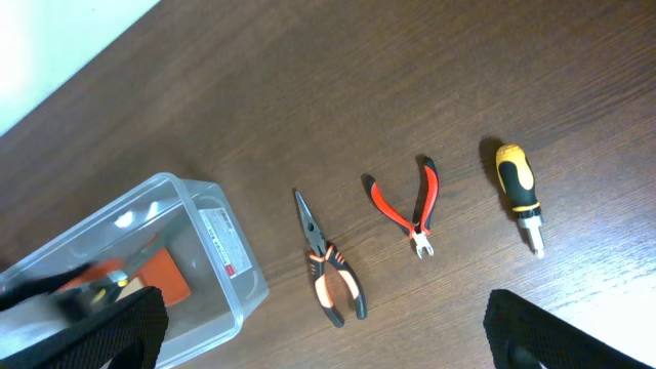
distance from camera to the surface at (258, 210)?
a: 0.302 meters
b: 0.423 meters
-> b
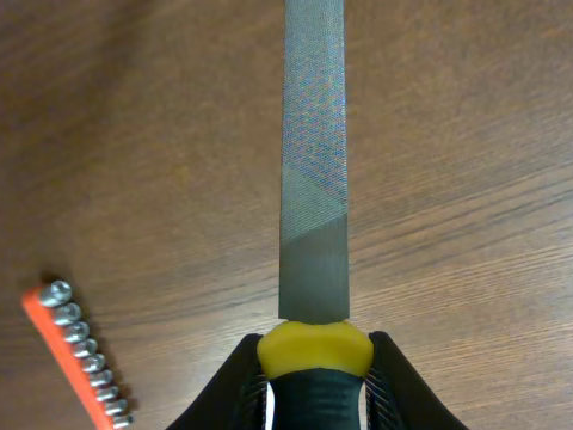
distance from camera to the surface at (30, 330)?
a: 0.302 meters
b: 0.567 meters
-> a
